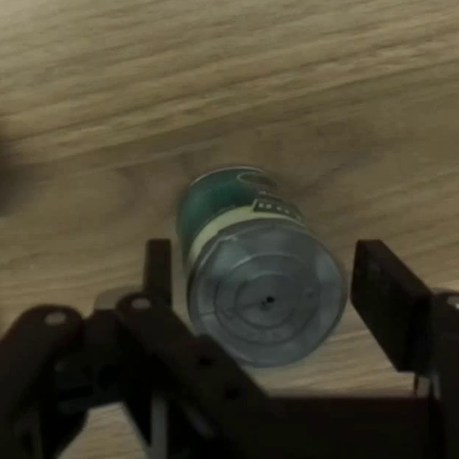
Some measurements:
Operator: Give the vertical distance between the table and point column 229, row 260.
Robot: 64 millimetres
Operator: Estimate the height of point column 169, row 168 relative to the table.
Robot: 0 millimetres
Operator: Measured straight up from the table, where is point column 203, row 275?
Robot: 63 millimetres
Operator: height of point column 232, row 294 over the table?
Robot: 64 millimetres
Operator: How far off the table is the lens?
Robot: 197 millimetres
